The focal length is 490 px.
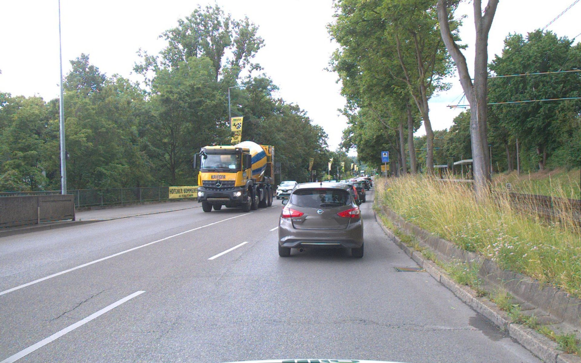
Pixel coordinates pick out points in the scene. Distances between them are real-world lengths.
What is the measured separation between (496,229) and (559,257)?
6.08 feet

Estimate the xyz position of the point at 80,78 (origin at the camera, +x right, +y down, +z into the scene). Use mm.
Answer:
(-15450, -6875, 35140)

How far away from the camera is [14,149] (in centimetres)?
2687

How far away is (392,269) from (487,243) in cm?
191

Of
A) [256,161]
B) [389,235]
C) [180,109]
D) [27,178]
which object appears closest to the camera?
[389,235]

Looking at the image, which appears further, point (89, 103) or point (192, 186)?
point (192, 186)

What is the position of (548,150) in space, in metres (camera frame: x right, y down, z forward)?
(22.83, -2.38, 44.07)

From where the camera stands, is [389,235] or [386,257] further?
[389,235]

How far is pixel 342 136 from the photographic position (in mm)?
69136

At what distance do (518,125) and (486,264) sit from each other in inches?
1671

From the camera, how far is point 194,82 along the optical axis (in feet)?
164

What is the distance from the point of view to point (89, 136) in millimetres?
30526

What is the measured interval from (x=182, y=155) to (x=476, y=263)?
128ft

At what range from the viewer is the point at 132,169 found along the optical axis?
36441mm

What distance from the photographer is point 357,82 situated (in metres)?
28.5

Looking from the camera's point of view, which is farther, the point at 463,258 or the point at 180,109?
the point at 180,109

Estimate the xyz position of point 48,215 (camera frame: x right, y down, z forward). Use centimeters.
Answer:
(-828, 119, 1642)

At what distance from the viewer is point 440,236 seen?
989 centimetres

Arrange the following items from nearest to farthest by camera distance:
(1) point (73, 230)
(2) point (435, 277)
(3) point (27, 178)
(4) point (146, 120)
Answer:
(2) point (435, 277) → (1) point (73, 230) → (3) point (27, 178) → (4) point (146, 120)

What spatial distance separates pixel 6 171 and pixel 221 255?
73.3 feet

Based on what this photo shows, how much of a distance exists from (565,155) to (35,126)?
128 ft

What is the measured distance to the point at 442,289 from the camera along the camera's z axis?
7217 mm

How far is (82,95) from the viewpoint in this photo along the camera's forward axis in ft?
103
